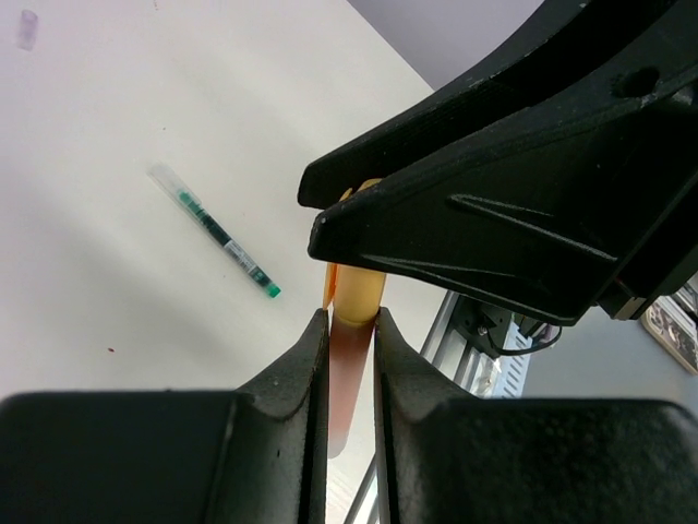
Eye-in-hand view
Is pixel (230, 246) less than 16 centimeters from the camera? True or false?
False
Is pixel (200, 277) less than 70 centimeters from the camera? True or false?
True
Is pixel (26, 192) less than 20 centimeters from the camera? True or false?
False
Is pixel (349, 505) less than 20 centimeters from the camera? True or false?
False
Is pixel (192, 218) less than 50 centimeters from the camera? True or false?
True
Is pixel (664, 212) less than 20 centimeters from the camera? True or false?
True
